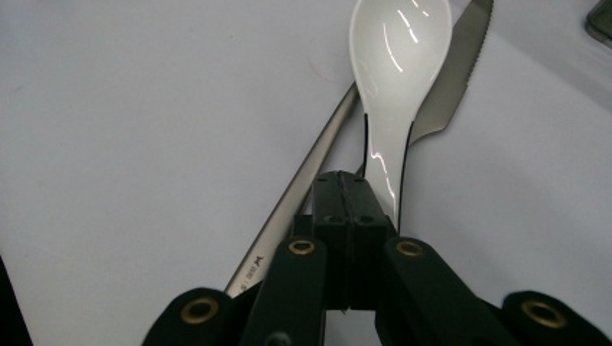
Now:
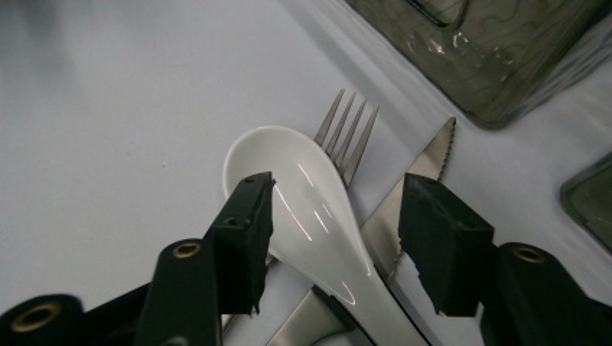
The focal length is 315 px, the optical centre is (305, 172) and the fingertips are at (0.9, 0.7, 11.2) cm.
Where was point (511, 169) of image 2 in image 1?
[542, 11]
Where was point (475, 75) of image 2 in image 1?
out of view
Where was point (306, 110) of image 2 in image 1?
out of view
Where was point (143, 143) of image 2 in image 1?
[205, 20]
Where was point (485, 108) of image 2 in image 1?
out of view
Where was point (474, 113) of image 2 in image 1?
out of view
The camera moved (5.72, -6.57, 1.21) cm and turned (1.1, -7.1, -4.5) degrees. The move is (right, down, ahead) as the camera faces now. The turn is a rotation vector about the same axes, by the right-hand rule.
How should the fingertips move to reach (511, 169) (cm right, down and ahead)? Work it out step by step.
In image 1: (542, 11)
Lens distortion: small
Without the rotation = (542, 11) rotated by (-1.1, 7.1, 4.5) degrees = (621, 23)
Disparity in y = 23 - 169 = -146 px
Pixels from centre = 23 - 172 = -149 px
Depth = (focal length * move down - pixels from centre * move ahead) / disparity = (315 * (-6.57) - (-149) * 1.21) / (-146) = (-2069.55 - (-180.29)) / (-146) = -1889.26 / (-146) = 12.9 cm
Right of the camera = (x - centre x) * depth / focal length = (511 - 305) * 12.9 / 315 = 8.4 cm
Down from the camera = (y - centre y) * depth / focal length = (169 - 172) * 12.9 / 315 = -0.1 cm
Offset = (right, down, depth) - fingertips = (8.4, -0.1, 12.9) - (0.9, 0.7, 11.2) = (7.5, -0.8, 1.7) cm
Would closing now pinch that exact spot? no
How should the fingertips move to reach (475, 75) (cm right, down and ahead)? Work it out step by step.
In image 1: out of view, so can't triangulate
Estimated depth: about 12.3 cm
Right of the camera = (x - centre x) * depth / focal length = (475 - 305) * 12.3 / 315 = 6.6 cm
Down from the camera = (y - centre y) * depth / focal length = (75 - 172) * 12.3 / 315 = -3.8 cm
Offset = (right, down, depth) - fingertips = (6.6, -3.8, 12.3) - (0.9, 0.7, 11.2) = (5.7, -4.5, 1.1) cm
Would closing now pinch that exact spot? no
